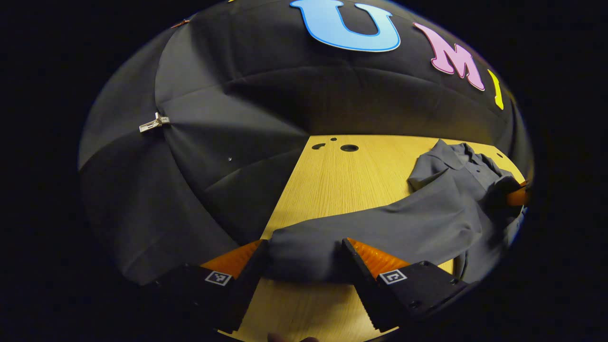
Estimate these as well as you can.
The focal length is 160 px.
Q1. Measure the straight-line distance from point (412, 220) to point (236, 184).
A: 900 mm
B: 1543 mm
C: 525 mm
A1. C: 525 mm

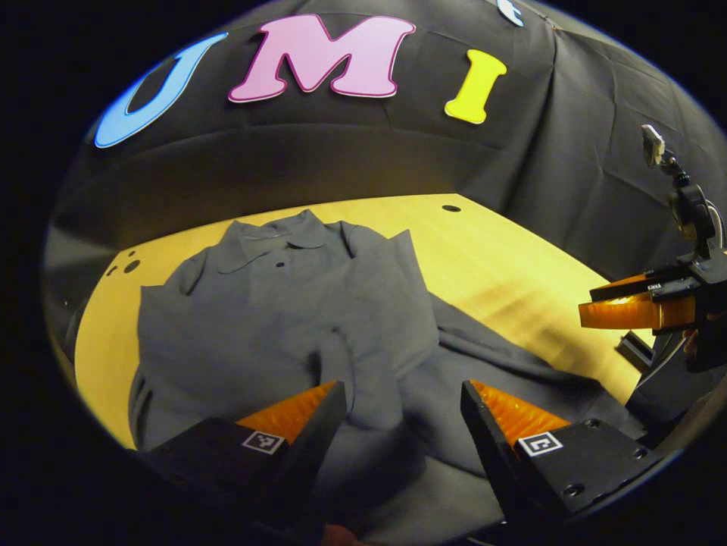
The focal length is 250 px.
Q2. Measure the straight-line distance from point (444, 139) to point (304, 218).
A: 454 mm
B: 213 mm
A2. A: 454 mm

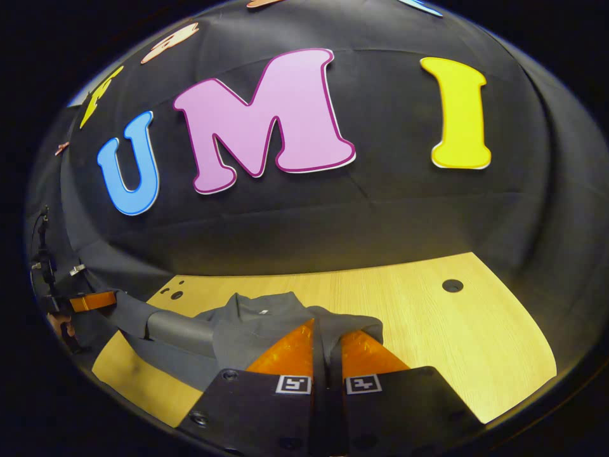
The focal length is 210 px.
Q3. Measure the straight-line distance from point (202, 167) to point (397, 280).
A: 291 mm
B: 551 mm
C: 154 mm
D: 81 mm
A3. B: 551 mm

